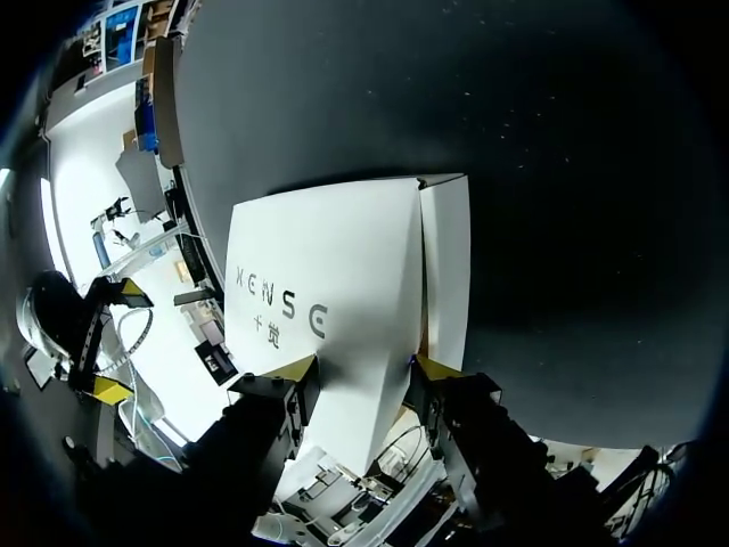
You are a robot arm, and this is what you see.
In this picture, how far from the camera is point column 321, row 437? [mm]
127 mm

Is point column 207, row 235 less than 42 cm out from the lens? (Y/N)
N

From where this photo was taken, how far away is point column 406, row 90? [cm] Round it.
9 cm

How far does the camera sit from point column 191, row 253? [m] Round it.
1.06 m

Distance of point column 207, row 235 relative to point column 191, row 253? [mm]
739 mm

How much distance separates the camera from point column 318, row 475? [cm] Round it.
387 cm

